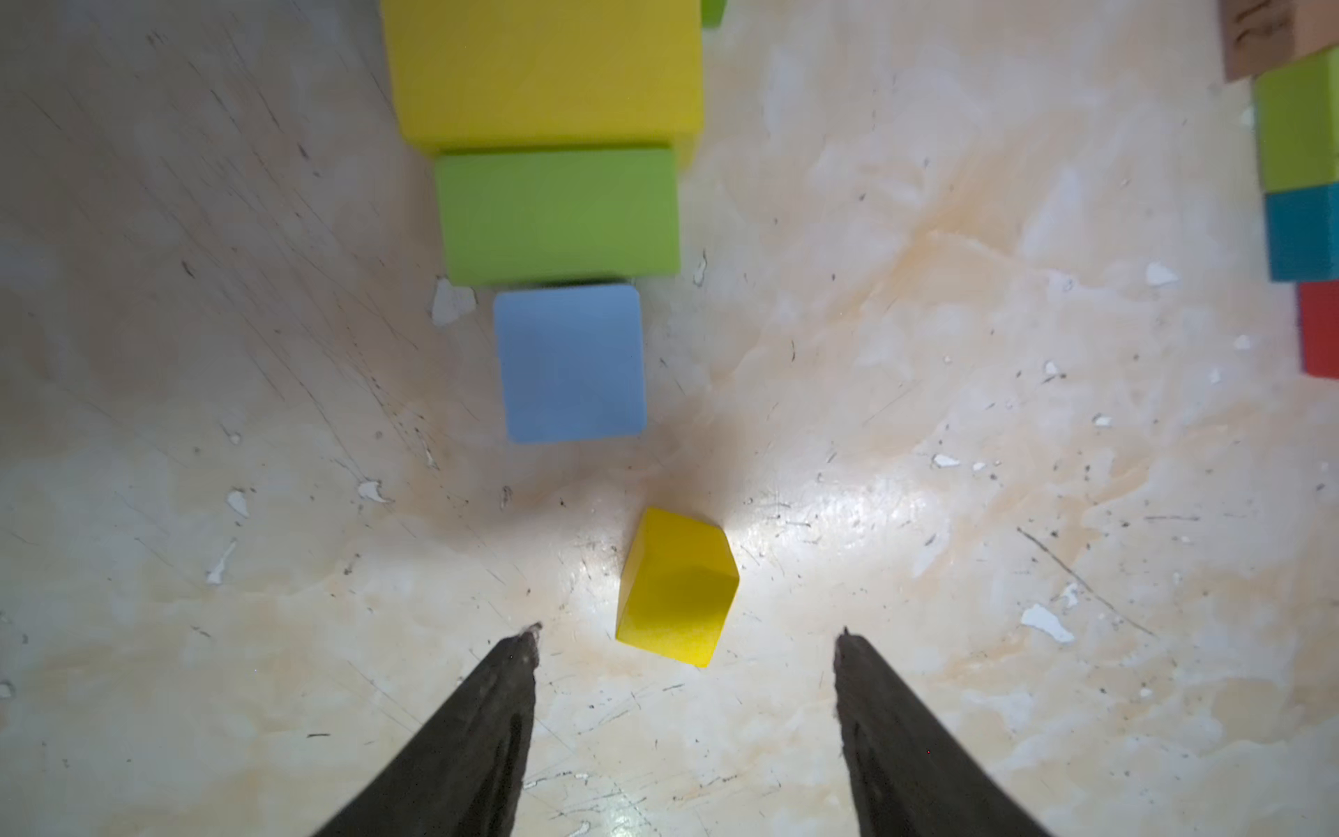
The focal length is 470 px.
I'd like to know the width of the light blue cube at (573, 364). A rough figure will do.
30 mm
How far back from the lens is the green bar at (559, 217)? A rough figure will do.
98 mm
From the image, estimate how long the green bar at (559, 217) really is. A rough figure will do.
49 mm
What's the distance from my viewpoint to the light blue cube at (573, 364)? A rough figure will do.
100 mm
When you look at this picture and think about how far things are from the camera, which would you say is nearer, the small yellow cube at (678, 587) or the yellow bar at (542, 68)?
the yellow bar
